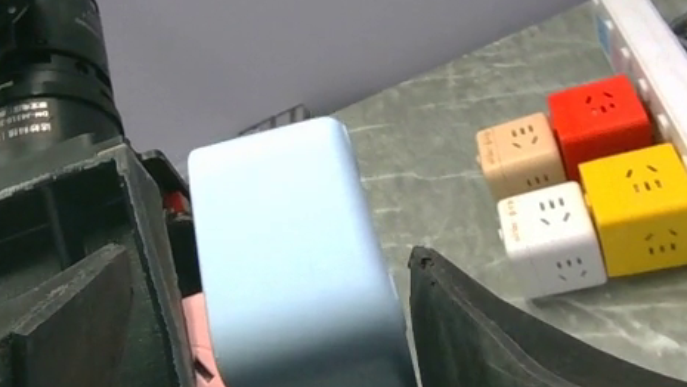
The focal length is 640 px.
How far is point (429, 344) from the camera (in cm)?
12.4
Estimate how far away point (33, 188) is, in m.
0.169
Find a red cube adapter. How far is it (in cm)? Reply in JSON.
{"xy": [602, 126], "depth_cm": 45.4}
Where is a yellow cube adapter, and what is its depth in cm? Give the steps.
Pixel: (644, 203)
Opposite edges: (632, 152), (659, 267)
Span in the image = √((659 − 632)² + (267 − 152)²) = 118 px
Actual span ≈ 7.7 cm
Depth = focal length × actual span ÷ span in the image = 640 × 7.7 ÷ 118 = 41.8 cm
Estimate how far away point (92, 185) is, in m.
0.171
